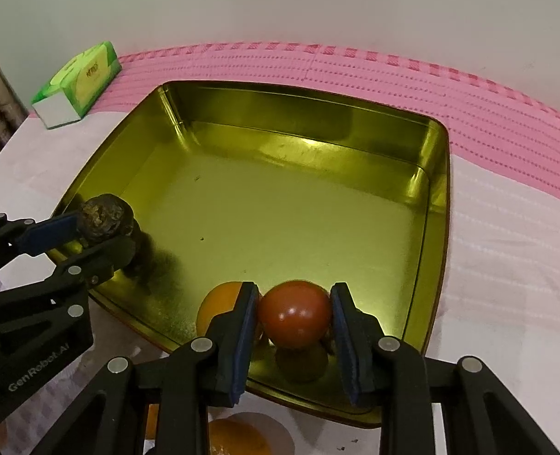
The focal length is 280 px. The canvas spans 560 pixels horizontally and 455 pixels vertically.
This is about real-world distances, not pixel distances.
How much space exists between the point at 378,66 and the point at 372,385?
317 millimetres

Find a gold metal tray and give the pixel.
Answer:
(432, 200)

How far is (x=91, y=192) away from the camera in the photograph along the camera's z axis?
0.187 meters

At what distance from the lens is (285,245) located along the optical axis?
179mm

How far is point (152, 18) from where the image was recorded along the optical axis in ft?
1.061

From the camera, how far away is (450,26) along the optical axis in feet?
0.710

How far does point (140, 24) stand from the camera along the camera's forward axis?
1.101ft

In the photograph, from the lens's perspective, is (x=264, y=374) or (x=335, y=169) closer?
(x=264, y=374)

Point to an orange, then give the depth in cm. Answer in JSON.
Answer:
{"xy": [221, 303], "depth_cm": 13.2}

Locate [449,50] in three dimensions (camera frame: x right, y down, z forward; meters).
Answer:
(0.198, -0.208, 0.242)

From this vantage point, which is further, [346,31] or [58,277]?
[346,31]

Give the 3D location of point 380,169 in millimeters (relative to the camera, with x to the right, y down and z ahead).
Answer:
(75, -43, 199)

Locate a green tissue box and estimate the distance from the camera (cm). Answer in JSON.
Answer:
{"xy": [78, 83], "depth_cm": 28.6}

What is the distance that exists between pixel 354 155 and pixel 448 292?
0.399 feet

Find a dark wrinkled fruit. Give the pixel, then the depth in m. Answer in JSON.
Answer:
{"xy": [103, 218], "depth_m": 0.143}

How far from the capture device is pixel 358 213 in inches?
7.26

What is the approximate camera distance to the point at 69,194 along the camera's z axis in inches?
6.56

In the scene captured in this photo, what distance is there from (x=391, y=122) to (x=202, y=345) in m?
0.172

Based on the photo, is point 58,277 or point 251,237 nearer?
point 58,277

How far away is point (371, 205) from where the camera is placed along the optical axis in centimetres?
18.6

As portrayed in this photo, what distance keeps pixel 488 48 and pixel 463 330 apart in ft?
1.017

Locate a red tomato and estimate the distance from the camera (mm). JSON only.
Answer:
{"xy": [294, 313], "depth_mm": 105}
